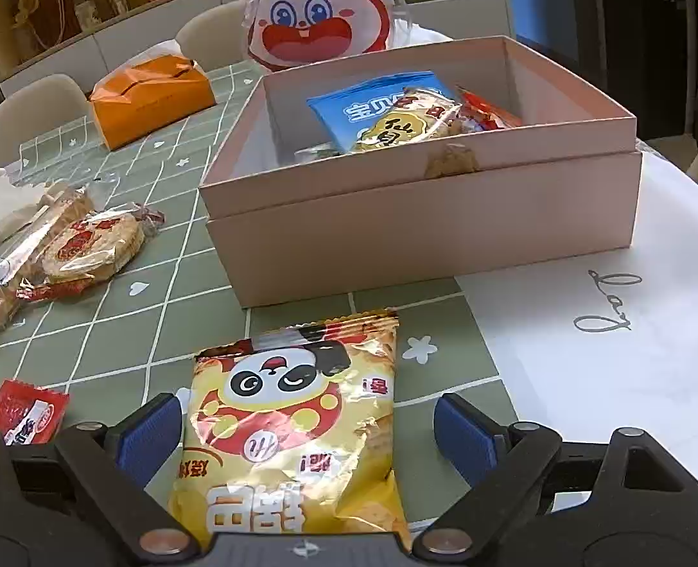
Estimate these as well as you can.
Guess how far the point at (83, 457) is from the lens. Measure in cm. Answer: around 7 cm
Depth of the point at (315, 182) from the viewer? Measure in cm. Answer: around 19 cm
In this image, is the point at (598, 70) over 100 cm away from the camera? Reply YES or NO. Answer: YES
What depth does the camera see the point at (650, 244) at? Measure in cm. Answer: around 21 cm
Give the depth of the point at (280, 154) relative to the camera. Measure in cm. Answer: around 36 cm
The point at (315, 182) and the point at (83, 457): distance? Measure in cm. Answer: around 15 cm
